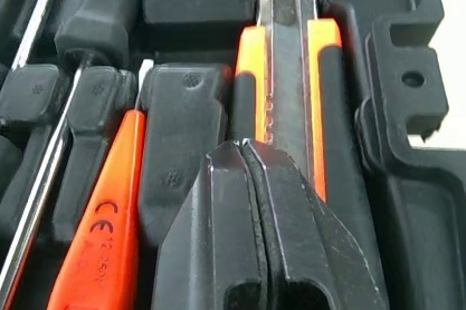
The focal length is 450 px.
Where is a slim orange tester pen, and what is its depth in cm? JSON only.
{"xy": [89, 278], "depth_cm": 9.6}
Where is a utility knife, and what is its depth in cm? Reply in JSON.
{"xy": [296, 87], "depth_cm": 11.6}
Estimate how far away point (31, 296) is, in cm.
10.7
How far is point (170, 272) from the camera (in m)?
0.06
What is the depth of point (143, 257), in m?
0.10
